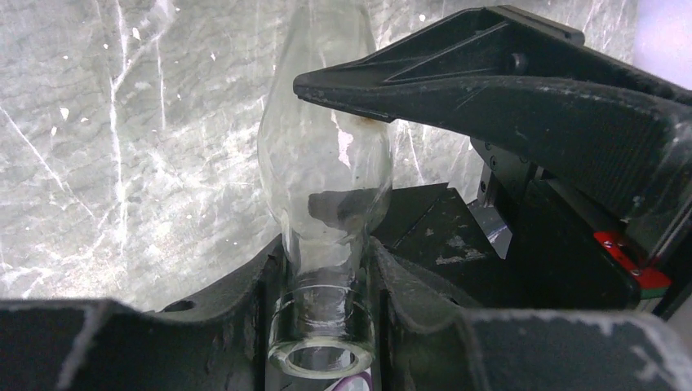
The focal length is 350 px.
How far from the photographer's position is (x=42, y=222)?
22.4 centimetres

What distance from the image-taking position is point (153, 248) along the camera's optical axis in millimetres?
264

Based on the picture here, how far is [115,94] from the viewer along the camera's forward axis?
0.751 ft

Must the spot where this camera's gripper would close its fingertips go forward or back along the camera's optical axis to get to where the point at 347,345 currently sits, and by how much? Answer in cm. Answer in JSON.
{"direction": "back", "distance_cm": 3.4}

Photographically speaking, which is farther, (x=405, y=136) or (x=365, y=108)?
(x=405, y=136)

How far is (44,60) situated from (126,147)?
0.064 m

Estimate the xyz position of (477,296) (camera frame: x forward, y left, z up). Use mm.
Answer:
(132, -50, -37)

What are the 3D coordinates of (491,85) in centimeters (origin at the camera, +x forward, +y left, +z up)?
(9.0, -3.8, 2.9)

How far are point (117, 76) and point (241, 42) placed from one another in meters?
0.088

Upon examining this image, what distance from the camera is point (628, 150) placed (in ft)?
0.232

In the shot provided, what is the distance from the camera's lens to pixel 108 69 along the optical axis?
224 millimetres

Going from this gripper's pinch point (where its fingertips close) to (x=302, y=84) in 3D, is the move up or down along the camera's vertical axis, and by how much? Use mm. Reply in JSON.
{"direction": "up", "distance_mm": 61}

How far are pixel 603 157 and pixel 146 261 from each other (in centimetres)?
28.4

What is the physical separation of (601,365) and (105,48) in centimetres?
28.1

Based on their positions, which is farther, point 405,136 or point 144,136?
point 405,136

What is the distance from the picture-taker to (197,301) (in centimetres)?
7.7

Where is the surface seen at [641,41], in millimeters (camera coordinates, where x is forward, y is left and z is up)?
(607, -517, 273)

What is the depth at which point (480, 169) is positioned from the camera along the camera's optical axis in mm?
446

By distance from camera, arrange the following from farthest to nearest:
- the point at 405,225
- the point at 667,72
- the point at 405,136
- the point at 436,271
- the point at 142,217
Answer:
1. the point at 667,72
2. the point at 405,136
3. the point at 142,217
4. the point at 405,225
5. the point at 436,271

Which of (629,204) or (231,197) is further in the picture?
(231,197)

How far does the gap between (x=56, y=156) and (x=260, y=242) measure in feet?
0.508

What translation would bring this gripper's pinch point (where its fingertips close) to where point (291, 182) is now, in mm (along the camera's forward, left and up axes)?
(-17, 14, 23)

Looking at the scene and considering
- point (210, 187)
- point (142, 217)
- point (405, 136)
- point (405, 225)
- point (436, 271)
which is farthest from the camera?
point (405, 136)

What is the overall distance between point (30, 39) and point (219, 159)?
5.01 inches

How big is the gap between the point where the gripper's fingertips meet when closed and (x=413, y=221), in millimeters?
42

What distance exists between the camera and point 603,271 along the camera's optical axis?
0.098 meters

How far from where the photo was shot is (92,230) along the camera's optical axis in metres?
0.240
